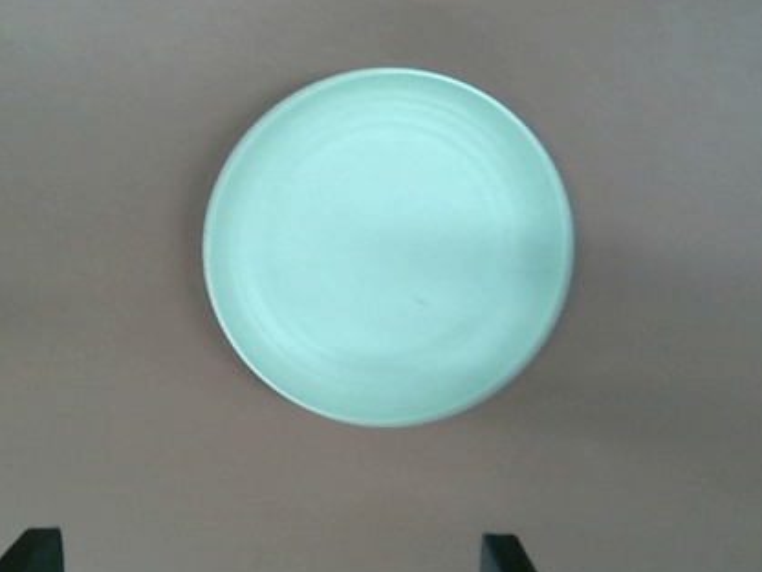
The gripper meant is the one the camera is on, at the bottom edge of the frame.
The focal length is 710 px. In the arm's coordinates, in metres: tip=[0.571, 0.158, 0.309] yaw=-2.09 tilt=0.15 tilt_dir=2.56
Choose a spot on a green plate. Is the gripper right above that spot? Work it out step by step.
Green plate: at (391, 244)
Going straight down, the gripper lands at: (307, 260)
Error right in the picture ≈ 0.053 m
Error up in the picture ≈ 0.010 m
Picture right, in the arm's axes = (cos(yaw), sin(yaw)) = (cos(-2.09), sin(-2.09)) = (-0.496, -0.868)
Picture up, in the arm's axes = (-sin(yaw), cos(yaw)) = (0.868, -0.496)
Move = error right × picture right + error up × picture up = 0.053 × (-0.496, -0.868) + 0.010 × (0.868, -0.496) = (-0.018, -0.051) m
Goal = tip + move = (0.571, 0.158) + (-0.018, -0.051) = (0.553, 0.107) m
Length of the move = √((-0.018)² + (-0.051)²) = 0.054 m
Lined up (within 0.02 m)? 0.054 ≥ 0.02, so no
